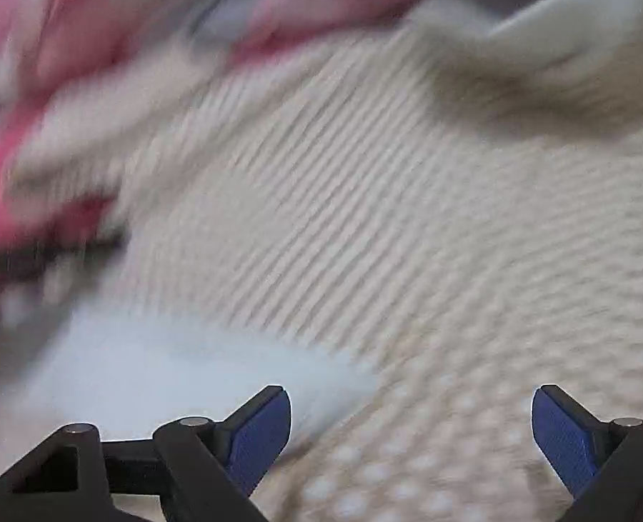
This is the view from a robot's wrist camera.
(1) What distance separates pixel (124, 216) from the camera?
[A] 36.1 cm [B] 67.2 cm
Solution: A
(2) how far away is pixel (82, 517) from the camera in this shot
[A] 10.3 cm [B] 3.8 cm [C] 6.3 cm
Solution: C
(3) What distance separates pixel (257, 19) from the camera?
[A] 97.4 cm [B] 46.3 cm [C] 204.9 cm
Solution: B
(4) Any idea how far pixel (574, 107) is from pixel (82, 517)?
[A] 17.0 cm [B] 34.8 cm
Solution: B
(5) I want to know how far pixel (22, 345) is from the camera.
[A] 56.5 cm [B] 16.4 cm [C] 30.4 cm
Solution: C
(6) Can you tell me which is farther away, pixel (574, 107) or pixel (485, 359)?
[A] pixel (574, 107) [B] pixel (485, 359)
Solution: A
(7) Work out how far pixel (326, 273) is from the camera's viewpoint.
[A] 28.1 cm [B] 6.8 cm [C] 57.1 cm [D] 13.8 cm
Solution: A
